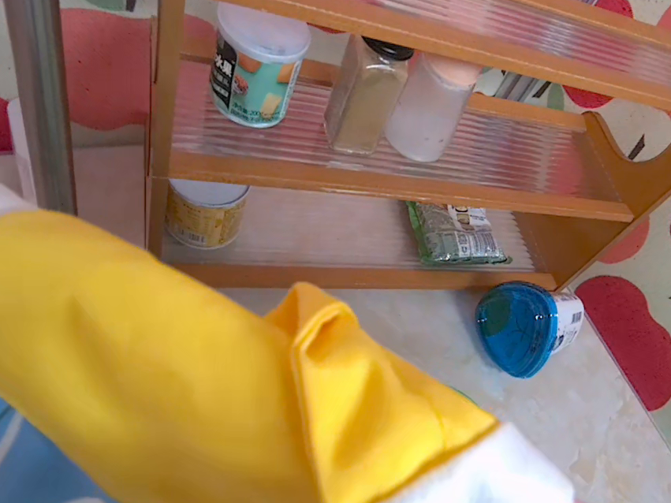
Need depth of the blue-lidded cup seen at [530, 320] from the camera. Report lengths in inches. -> about 22.2 in
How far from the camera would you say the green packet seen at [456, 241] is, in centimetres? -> about 61.8 cm
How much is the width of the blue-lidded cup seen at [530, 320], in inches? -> about 3.9 in
